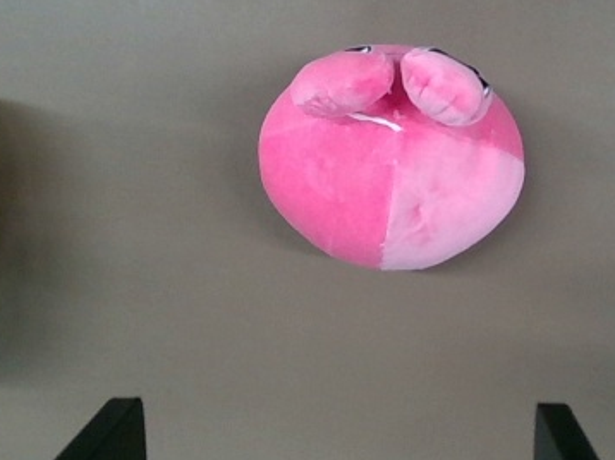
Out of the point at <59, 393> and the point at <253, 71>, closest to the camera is the point at <253, 71>.
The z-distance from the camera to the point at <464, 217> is 0.431 m.
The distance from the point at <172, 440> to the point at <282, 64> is 0.348 m.
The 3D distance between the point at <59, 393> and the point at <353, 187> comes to 0.372 m.
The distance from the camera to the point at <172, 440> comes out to 0.628 m.
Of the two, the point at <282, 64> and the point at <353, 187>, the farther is the point at <282, 64>.
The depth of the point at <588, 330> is 0.542 m.
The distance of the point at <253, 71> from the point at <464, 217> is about 0.223 m.
